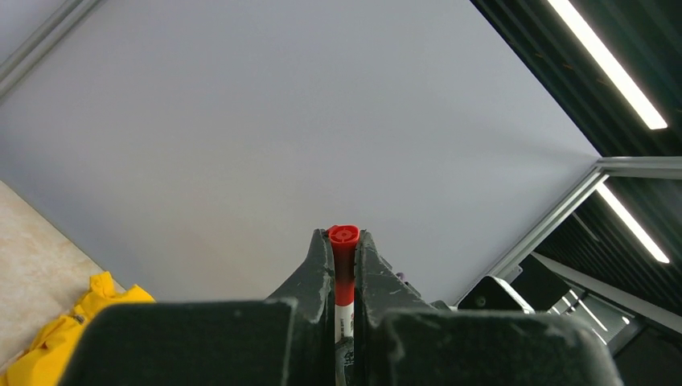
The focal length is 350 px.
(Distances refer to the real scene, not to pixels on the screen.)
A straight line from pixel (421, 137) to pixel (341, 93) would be 20.1 cm long.
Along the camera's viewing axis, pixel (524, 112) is 77.8 cm out.
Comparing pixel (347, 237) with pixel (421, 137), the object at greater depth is pixel (421, 137).
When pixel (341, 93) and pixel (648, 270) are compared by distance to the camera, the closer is pixel (341, 93).
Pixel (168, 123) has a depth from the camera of 72.9 cm.
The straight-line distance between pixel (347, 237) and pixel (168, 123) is 71.7 cm.
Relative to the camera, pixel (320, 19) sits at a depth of 72.8 cm.
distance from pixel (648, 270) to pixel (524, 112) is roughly 371.2 cm
